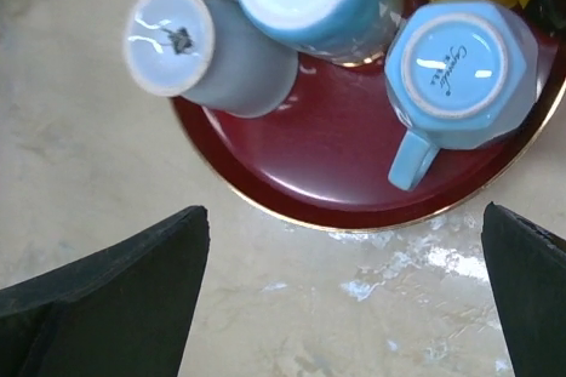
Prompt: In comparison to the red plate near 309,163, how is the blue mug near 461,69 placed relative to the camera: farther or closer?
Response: Closer

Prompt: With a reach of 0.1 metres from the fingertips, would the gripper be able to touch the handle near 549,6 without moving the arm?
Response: Nope

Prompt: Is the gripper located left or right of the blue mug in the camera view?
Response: Left

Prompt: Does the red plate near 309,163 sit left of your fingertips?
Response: Yep

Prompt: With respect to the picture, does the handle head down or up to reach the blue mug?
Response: Down

